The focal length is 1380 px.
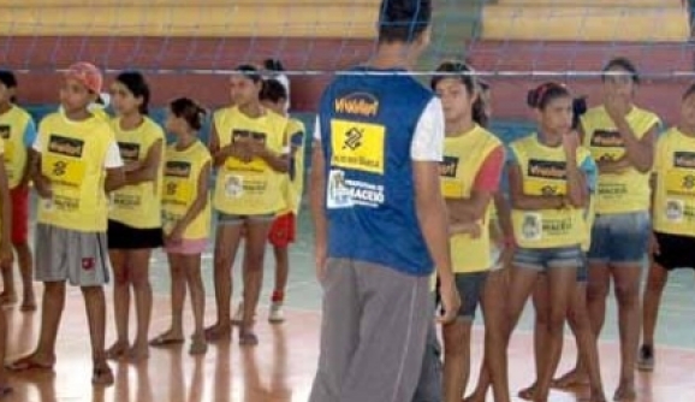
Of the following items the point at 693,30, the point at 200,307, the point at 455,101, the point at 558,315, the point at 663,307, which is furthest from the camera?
the point at 693,30

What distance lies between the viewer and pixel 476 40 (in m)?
15.9

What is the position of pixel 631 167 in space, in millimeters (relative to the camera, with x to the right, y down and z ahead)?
(1371, -159, 6669)

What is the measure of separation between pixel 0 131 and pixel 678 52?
28.4 ft

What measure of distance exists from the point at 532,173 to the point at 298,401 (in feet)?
4.96

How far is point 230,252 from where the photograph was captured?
7733mm

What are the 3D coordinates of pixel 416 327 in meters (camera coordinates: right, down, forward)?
(0.22, 0.41, 4.46)

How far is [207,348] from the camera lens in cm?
759

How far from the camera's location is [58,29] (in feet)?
58.5

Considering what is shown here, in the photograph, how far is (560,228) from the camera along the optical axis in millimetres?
6171

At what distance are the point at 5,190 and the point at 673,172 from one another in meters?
3.24

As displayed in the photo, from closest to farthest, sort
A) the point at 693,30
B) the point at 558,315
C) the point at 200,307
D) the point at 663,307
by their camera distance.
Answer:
the point at 558,315
the point at 200,307
the point at 663,307
the point at 693,30

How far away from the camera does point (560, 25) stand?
15.9 metres

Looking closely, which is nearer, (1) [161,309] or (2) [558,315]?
(2) [558,315]

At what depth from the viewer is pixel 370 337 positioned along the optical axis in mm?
4400

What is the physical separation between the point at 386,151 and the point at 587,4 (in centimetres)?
1237

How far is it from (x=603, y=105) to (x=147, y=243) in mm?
2414

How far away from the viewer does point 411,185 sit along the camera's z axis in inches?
172

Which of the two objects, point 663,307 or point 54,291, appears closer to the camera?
point 54,291

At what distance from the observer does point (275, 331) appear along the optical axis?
26.9 feet

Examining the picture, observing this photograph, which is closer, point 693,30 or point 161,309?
point 161,309

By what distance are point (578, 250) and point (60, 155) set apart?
2511 mm

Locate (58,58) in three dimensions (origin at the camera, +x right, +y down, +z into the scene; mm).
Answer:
(-3482, -1715, 16614)
